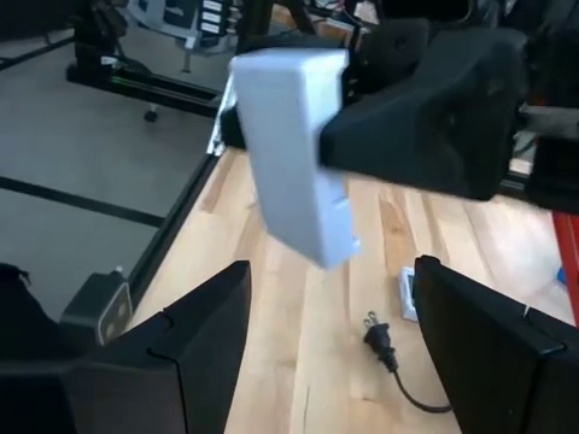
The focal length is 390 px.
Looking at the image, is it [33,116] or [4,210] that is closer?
[4,210]

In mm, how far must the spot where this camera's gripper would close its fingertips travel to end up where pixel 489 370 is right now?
45

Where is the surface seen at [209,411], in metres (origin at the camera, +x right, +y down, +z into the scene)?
(-0.015, 0.036, 0.073)

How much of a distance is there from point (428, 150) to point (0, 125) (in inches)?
89.69

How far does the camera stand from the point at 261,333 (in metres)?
0.345

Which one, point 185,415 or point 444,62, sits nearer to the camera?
point 185,415

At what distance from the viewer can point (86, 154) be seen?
1847 millimetres

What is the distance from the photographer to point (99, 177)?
1.735m

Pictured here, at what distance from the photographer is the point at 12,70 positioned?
2334 mm

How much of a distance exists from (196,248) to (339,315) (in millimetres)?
160

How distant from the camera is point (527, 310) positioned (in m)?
0.073

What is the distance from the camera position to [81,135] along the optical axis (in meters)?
1.964

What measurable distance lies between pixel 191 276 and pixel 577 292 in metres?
0.328

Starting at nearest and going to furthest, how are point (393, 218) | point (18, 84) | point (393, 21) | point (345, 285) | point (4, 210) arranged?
point (393, 21), point (345, 285), point (393, 218), point (4, 210), point (18, 84)

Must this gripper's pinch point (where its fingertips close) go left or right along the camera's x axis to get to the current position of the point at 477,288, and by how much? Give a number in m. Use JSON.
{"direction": "right", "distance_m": 0.025}

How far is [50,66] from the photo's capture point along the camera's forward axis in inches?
96.97

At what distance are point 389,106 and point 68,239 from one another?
156.6 centimetres

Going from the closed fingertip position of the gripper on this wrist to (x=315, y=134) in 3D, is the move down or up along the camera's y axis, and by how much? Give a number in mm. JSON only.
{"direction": "up", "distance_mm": 40}

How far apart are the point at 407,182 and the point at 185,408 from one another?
0.098 metres

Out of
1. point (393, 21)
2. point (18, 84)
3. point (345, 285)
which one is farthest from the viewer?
point (18, 84)

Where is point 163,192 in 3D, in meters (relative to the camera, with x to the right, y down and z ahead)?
(-0.553, -0.109, 1.754)

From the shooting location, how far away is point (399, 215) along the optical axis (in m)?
0.538

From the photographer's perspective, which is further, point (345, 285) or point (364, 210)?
point (364, 210)

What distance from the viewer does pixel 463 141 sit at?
141 mm

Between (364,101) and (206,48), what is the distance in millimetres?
1939

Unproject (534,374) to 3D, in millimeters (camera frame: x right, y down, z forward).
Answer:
(37, 24, 58)

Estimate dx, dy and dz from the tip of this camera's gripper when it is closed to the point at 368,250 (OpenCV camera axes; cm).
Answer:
(7.9, 2.1, 35.6)
